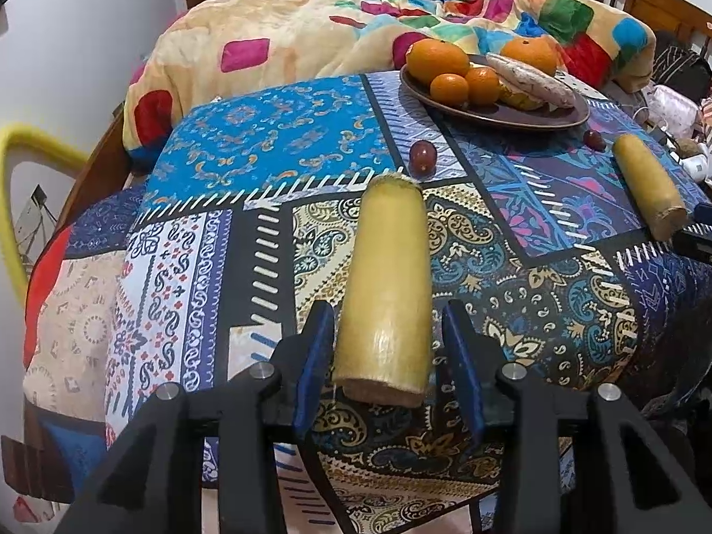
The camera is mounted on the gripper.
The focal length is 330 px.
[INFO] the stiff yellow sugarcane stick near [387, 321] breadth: 0.032 m
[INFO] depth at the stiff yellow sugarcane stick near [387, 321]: 0.107 m
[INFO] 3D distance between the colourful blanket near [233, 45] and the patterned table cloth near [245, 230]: 0.500 m
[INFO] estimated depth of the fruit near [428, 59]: 0.271 m
